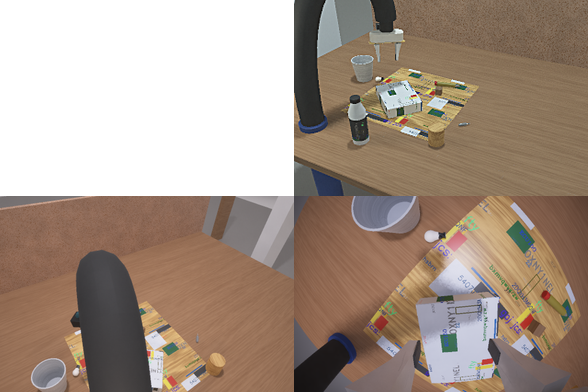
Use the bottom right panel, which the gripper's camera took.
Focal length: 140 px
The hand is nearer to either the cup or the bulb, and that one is the bulb.
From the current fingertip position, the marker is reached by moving 8.7 inches to the right, 0.1 inches up and 4.5 inches forward.
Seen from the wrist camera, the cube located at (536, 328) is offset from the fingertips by 7.0 inches to the right.
